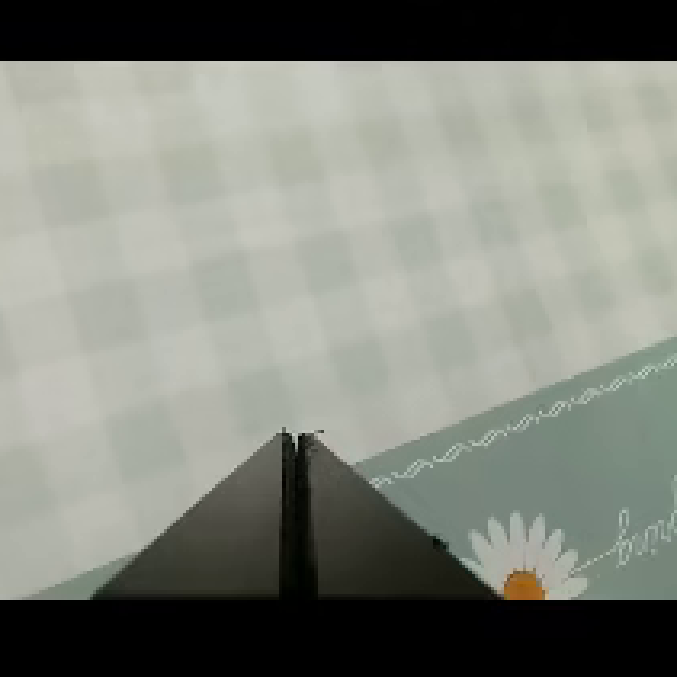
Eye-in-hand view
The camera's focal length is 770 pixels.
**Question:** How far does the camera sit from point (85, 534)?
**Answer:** Around 0.420m.

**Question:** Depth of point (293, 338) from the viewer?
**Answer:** Its depth is about 0.502m.

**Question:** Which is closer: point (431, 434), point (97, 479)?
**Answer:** Looks like point (97, 479).

